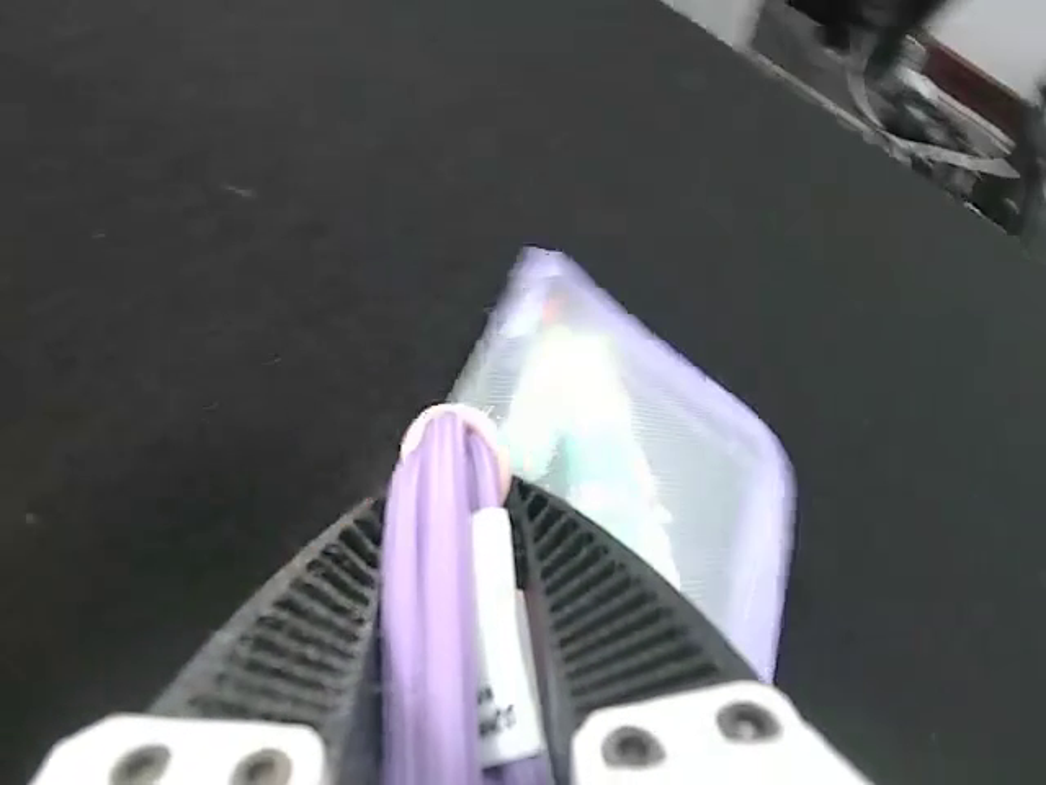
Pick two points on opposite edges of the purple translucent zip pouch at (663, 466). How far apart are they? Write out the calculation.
Actual size ≈ 14.7 cm
Edge pixels: (489, 321), (787, 569)
Size in pixels = √((787 - 489)² + (569 - 321)²) = 388 px
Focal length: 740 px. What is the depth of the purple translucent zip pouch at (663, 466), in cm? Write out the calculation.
Depth = focal length × actual size / size in pixels = 740 × 14.7 / 388 = 28.0 cm
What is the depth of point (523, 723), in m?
0.099
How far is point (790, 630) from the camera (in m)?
0.274
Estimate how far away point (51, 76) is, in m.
0.282
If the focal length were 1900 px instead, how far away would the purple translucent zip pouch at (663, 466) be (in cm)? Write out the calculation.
Depth = focal length × actual size / size in pixels = 1900 × 14.7 / 388 = 72.0 cm
